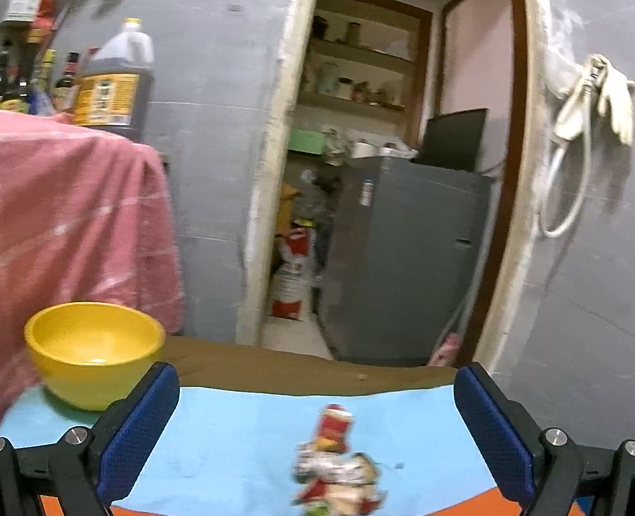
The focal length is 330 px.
Q: Give me the range from the camera to the point at (592, 258).
A: 0.648 meters
Q: Give me the range from the camera to the point at (371, 136).
A: 1.977 meters
Q: Give me the range from the camera to the point at (588, 242).
A: 0.667 meters
Q: Give me the range from the camera to the point at (171, 230).
A: 0.594 meters
Q: Give me the range from the camera to the point at (500, 469).
A: 0.066 meters
Q: Give me the range from the camera to the point at (423, 315).
A: 1.234 meters
Q: Let me know the depth of the point at (297, 154).
A: 1.751 meters
